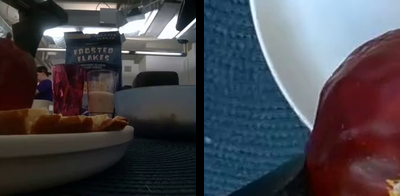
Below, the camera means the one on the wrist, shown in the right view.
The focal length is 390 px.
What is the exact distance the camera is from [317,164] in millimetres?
98

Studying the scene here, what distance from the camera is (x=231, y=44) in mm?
201

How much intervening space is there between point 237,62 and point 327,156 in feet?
0.389

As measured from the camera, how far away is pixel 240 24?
19.6 cm

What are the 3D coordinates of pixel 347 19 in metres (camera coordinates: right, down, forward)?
(0.020, -0.035, 0.173)

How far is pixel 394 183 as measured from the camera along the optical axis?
0.084 m

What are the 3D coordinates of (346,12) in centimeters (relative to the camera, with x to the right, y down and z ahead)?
(2.0, -3.8, 17.2)

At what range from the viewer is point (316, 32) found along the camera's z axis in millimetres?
176

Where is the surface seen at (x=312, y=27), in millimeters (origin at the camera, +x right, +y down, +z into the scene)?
(5, -31, 175)

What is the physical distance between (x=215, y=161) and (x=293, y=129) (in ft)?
0.159

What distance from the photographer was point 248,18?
19.4 cm

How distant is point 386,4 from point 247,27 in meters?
0.068

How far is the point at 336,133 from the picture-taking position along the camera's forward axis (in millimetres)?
93

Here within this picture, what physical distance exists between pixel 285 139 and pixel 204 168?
5.0 centimetres

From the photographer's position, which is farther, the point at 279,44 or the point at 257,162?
the point at 257,162

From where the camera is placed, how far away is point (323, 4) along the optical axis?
17.2 cm

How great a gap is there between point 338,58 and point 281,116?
46mm

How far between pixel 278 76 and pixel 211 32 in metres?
0.051

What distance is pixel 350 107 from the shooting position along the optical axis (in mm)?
91
